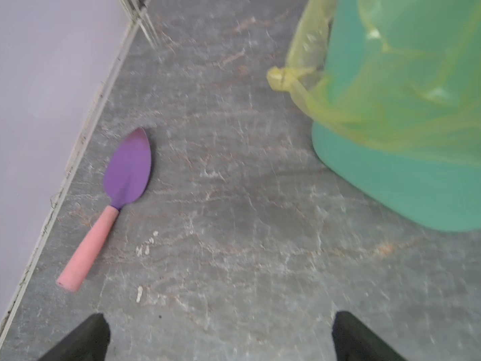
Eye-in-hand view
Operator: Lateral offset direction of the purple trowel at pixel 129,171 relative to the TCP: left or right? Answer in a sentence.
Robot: In the photo, the purple trowel at pixel 129,171 is found to the left of the gripper.
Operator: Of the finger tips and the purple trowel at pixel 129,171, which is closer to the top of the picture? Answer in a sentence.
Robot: The purple trowel at pixel 129,171 is nearer the top of the picture than the finger tips.
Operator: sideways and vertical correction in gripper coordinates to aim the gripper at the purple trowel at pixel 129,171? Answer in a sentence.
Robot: The alignment correction needed for the purple trowel at pixel 129,171 in the end effector's frame is 116 mm left and 23 mm down.
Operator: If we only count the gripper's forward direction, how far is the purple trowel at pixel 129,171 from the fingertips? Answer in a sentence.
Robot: Along the gripper's pointing direction, the purple trowel at pixel 129,171 lies ahead of the fingertips by 241 mm.
